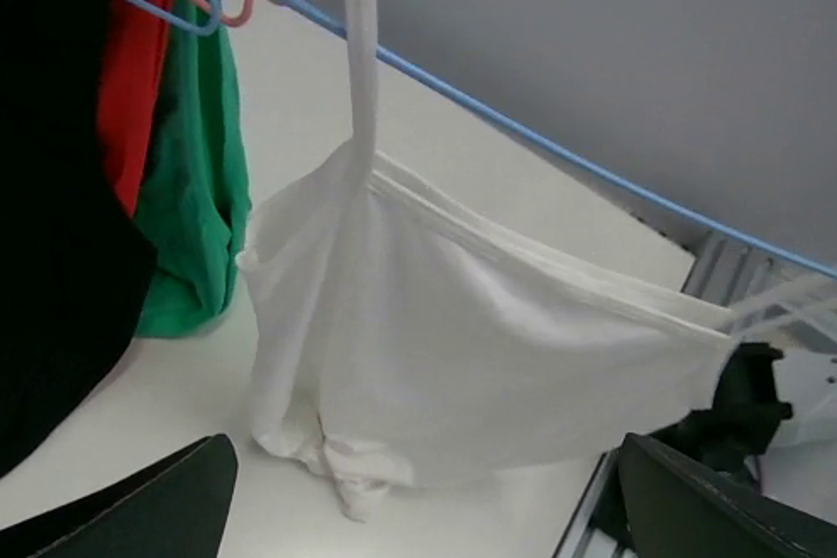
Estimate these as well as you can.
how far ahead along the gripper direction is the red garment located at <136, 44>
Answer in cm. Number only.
25.6

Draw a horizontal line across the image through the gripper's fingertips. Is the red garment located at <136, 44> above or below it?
above

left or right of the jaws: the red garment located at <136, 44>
left

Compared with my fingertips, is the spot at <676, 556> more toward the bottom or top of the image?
bottom

